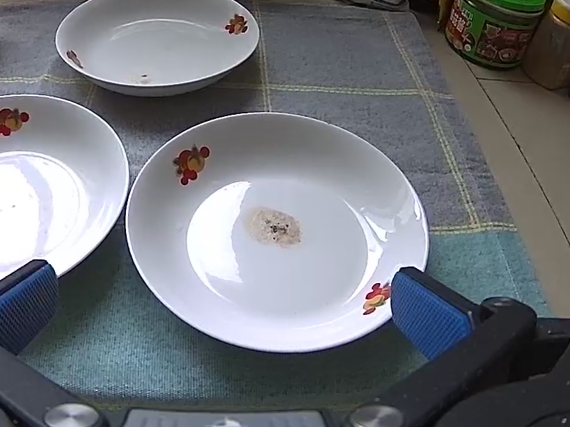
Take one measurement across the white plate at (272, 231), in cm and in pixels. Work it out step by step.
True size ≈ 17.9 cm
Edges: (128, 205), (427, 260)
Size in the image = sqrt((427 - 128)^2 + (260 - 205)^2) = 304 px
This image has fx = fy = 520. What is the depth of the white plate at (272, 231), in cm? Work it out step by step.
Distance from the camera = focal length * true size / size in the image = 520 * 17.9 / 304 = 30.6 cm
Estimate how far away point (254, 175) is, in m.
0.36
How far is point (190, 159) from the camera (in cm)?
34.8
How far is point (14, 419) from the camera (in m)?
0.06
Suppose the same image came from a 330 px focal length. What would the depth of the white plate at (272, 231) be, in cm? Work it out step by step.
Distance from the camera = focal length * true size / size in the image = 330 * 17.9 / 304 = 19.4 cm
